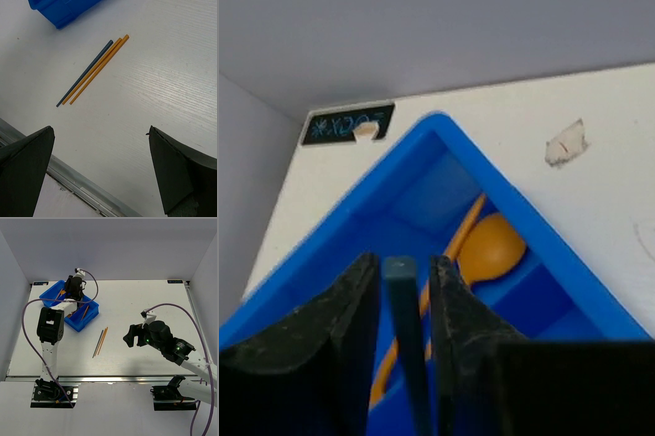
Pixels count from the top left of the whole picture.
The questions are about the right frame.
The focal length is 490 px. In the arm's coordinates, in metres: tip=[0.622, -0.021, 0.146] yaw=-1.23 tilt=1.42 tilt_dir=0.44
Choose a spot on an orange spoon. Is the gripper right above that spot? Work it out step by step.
Orange spoon: pixel (490, 249)
Spot straight below the gripper: (557, 349)
Gap right in the picture: about -0.027 m
Gap up in the picture: about 0.056 m
Picture right, in the arm's axes = (cos(yaw), sin(yaw)) = (cos(-1.23), sin(-1.23)) = (0.334, -0.942)
Picture up, in the arm's axes = (-sin(yaw), cos(yaw)) = (0.942, 0.334)
Move = gap right * picture right + gap up * picture up = -0.027 * (0.334, -0.942) + 0.056 * (0.942, 0.334) = (0.044, 0.044) m
Target = tip + move = (0.622, -0.021) + (0.044, 0.044) = (0.666, 0.023) m
Distance to move = sqrt(0.044^2 + 0.044^2) = 0.062 m
Lined up (within 0.02 m)? 0.062 >= 0.02, so no
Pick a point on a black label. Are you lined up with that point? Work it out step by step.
Black label: pixel (347, 122)
Spot straight below the gripper: (557, 349)
Gap right in the picture: about -0.158 m
Gap up in the picture: about 0.213 m
Picture right, in the arm's axes = (cos(yaw), sin(yaw)) = (cos(-1.23), sin(-1.23)) = (0.334, -0.942)
Picture up, in the arm's axes = (-sin(yaw), cos(yaw)) = (0.942, 0.334)
Move = gap right * picture right + gap up * picture up = -0.158 * (0.334, -0.942) + 0.213 * (0.942, 0.334) = (0.148, 0.220) m
Target = tip + move = (0.622, -0.021) + (0.148, 0.220) = (0.770, 0.199) m
Distance to move = sqrt(0.148^2 + 0.220^2) = 0.265 m
Lined up (within 0.02 m)? 0.265 >= 0.02, so no
